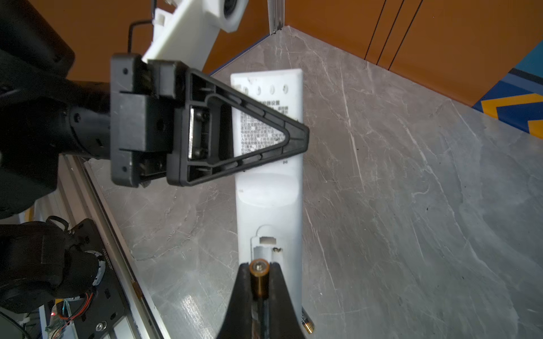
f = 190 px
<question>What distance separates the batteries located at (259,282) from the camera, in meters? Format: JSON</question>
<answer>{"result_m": 0.079}</answer>
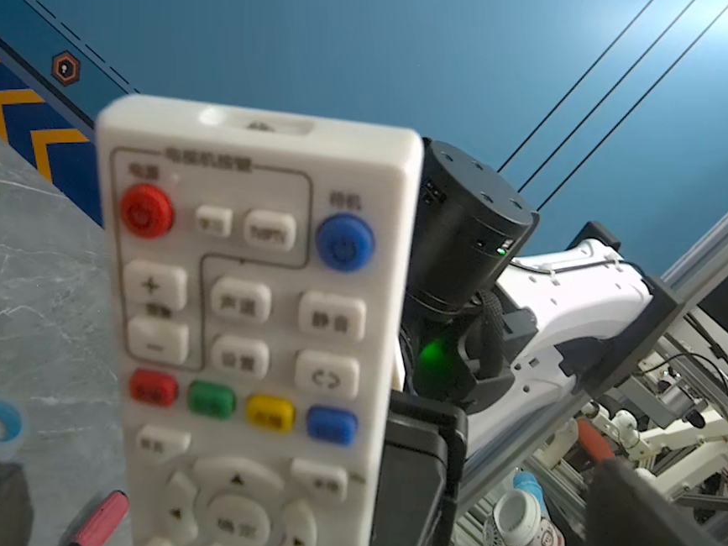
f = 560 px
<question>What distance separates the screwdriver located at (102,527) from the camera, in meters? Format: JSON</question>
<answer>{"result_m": 0.461}</answer>
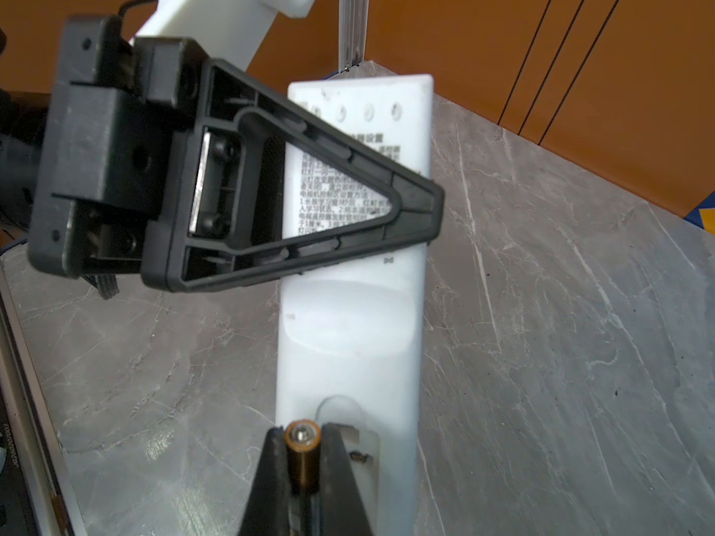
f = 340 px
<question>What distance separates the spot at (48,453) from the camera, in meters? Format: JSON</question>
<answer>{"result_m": 0.296}</answer>
